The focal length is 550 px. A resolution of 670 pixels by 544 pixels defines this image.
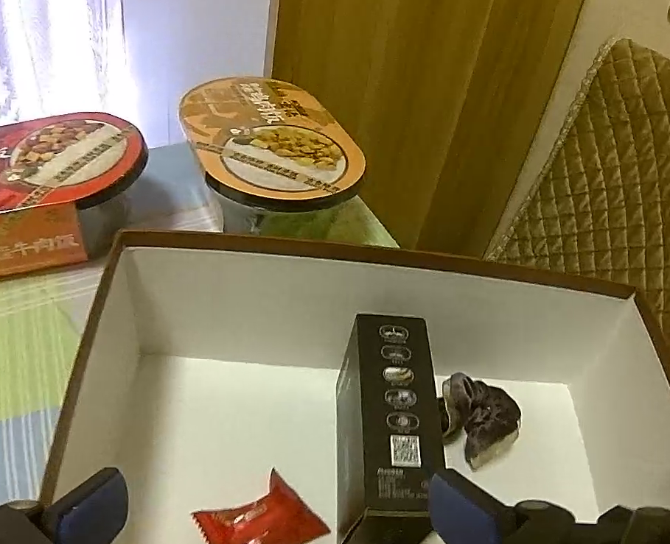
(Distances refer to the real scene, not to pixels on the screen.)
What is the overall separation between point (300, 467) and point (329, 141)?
255mm

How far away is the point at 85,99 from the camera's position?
1210 millimetres

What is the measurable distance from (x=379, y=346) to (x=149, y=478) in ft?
0.525

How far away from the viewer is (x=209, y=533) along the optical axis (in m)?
0.265

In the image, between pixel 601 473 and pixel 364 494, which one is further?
pixel 601 473

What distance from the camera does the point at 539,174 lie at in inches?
31.72

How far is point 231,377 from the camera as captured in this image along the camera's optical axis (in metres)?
0.367

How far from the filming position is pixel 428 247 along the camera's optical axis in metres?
0.946

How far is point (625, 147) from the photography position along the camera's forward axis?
2.184 feet

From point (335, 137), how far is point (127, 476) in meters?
0.304

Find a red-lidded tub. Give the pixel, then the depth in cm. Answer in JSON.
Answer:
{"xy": [25, 177], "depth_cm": 35.4}

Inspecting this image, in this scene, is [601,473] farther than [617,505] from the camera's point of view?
Yes

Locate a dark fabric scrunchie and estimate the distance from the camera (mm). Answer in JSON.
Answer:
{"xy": [482, 417], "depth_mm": 340}

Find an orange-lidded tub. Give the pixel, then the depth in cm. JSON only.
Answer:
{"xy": [272, 144], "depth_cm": 42.5}

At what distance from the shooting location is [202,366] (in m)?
0.368

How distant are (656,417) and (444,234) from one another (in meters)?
0.667

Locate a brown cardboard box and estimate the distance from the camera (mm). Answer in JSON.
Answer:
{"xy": [666, 376], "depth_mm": 293}

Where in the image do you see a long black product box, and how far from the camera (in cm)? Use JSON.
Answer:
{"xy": [390, 420], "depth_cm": 27.2}

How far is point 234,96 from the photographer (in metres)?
0.477

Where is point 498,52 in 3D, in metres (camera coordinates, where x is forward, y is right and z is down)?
(0.703, 0.231, -0.309)

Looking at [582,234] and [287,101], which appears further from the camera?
[582,234]

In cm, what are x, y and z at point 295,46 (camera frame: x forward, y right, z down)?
(55.2, -3.7, -24.3)

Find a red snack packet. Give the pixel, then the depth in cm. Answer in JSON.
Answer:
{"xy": [261, 527], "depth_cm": 27.0}
